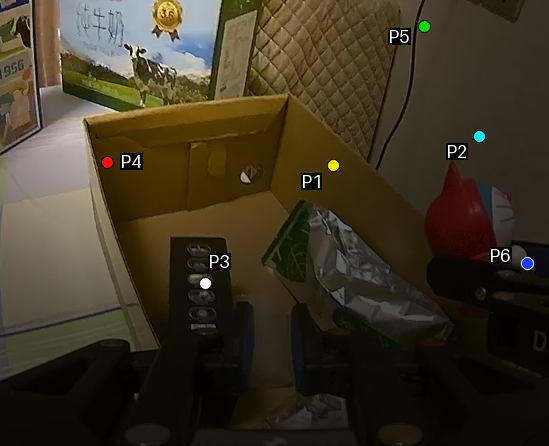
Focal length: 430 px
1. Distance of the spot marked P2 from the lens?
It's 74.3 centimeters away.
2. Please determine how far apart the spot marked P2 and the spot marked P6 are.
Roughly 65.3 centimeters in a straight line.
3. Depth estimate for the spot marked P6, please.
About 17.8 centimeters from the camera.
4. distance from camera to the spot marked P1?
About 39.7 centimeters.
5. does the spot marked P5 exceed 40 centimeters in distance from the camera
yes
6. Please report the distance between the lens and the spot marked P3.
29.7 centimeters from the camera.
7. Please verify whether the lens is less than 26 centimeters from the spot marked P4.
no
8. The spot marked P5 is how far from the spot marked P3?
Estimated: 75.4 centimeters.
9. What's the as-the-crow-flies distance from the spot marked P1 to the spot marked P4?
The distance is about 21.1 centimeters.
